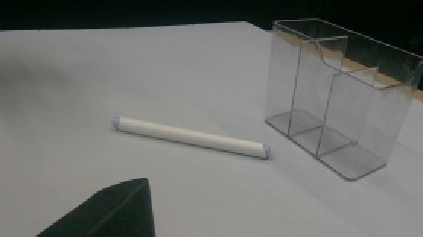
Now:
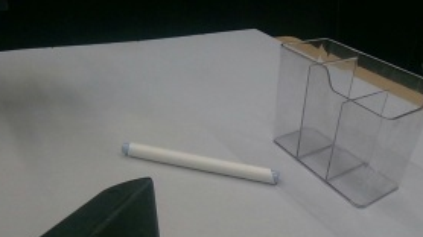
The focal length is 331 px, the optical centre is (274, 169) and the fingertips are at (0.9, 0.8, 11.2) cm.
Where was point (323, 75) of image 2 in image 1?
[314, 50]
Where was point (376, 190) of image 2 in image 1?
[365, 166]
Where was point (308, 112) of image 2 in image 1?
[299, 94]
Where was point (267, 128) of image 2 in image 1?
[258, 110]
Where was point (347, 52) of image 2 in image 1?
[337, 32]
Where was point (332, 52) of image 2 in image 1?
[323, 32]
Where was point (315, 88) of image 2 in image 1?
[307, 65]
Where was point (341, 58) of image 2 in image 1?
[332, 36]
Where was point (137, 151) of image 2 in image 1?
[128, 125]
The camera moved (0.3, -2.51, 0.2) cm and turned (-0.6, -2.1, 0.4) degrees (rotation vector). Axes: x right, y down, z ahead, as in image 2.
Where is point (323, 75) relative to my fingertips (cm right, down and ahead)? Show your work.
In image 1: (314, 50)
Lens distortion: small
With the camera's turn undone = (314, 50) rotated by (0.6, 2.1, -0.4) degrees = (326, 45)
Parallax in y = 45 - 75 = -30 px
Pixels from centre = 45 - 169 = -124 px
Depth = (focal length * move down - pixels from centre * move ahead) / parallax = (331 * (-2.51) - (-124) * 0.2) / (-30) = (-830.81 - (-24.8)) / (-30) = -806.01 / (-30) = 26.9 cm
Right of the camera = (x - centre x) * depth / focal length = (323 - 274) * 26.9 / 331 = 4.0 cm
Down from the camera = (y - centre y) * depth / focal length = (75 - 169) * 26.9 / 331 = -7.6 cm
Offset = (right, down, depth) - fingertips = (4.0, -7.6, 26.9) - (0.9, 0.8, 11.2) = (3.1, -8.4, 15.7) cm
Is that point where the fingertips would close? no
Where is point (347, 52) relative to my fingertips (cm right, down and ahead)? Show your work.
In image 1: (337, 32)
Lens distortion: small
With the camera's turn undone = (337, 32) rotated by (0.6, 2.1, -0.4) degrees = (349, 26)
Parallax in y = 26 - 52 = -26 px
Pixels from centre = 26 - 169 = -143 px
Depth = (focal length * move down - pixels from centre * move ahead) / parallax = (331 * (-2.51) - (-143) * 0.2) / (-26) = (-830.81 - (-28.6)) / (-26) = -802.21 / (-26) = 30.9 cm
Right of the camera ~ 6.9 cm
Down from the camera ~ -11.0 cm
Offset = (right, down, depth) - fingertips = (6.9, -11.0, 30.9) - (0.9, 0.8, 11.2) = (6.0, -11.8, 19.7) cm
Is that point where the fingertips would close? no
